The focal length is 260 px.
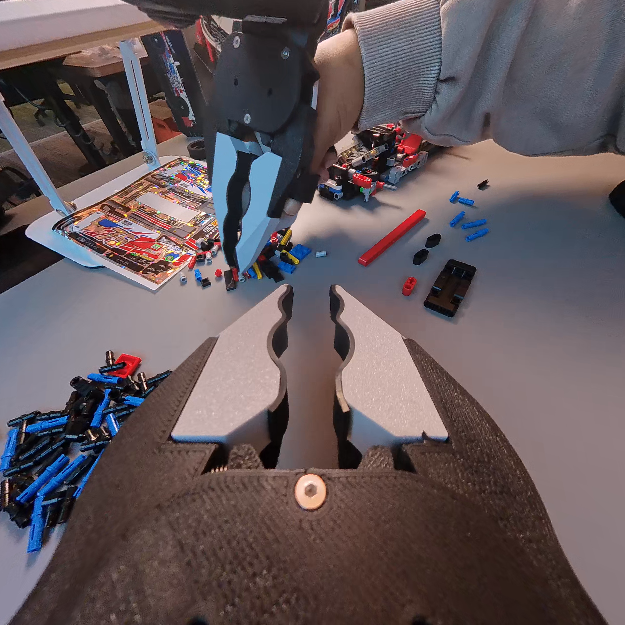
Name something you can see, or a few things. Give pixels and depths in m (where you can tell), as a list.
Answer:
- black panel (450,287): 0.215 m
- partly built lego car (375,165)
- holographic sticker sheet (142,220): 0.299 m
- long red beam (392,237): 0.253 m
- small red connector (409,285): 0.214 m

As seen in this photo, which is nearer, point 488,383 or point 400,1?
point 488,383

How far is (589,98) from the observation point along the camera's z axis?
0.674 feet

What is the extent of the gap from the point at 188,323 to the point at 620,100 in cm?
38.7

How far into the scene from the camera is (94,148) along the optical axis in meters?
1.415

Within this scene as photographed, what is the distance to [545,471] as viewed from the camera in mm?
138

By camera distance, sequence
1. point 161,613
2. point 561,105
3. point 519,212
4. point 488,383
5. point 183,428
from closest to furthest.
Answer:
1. point 161,613
2. point 183,428
3. point 488,383
4. point 561,105
5. point 519,212

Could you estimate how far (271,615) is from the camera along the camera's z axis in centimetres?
3.7

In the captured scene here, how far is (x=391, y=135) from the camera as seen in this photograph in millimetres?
295

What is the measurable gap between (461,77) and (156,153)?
1.221 ft

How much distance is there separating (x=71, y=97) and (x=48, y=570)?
3.231 m

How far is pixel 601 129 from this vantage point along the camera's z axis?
0.726 ft

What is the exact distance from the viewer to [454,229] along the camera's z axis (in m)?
0.264

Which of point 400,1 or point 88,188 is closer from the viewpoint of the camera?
point 400,1

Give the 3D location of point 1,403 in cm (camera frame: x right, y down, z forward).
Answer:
(-21.7, 6.4, 18.3)

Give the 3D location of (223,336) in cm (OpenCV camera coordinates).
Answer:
(-3.2, 0.9, 9.6)

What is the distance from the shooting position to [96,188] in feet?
1.194

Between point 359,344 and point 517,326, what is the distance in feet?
0.546
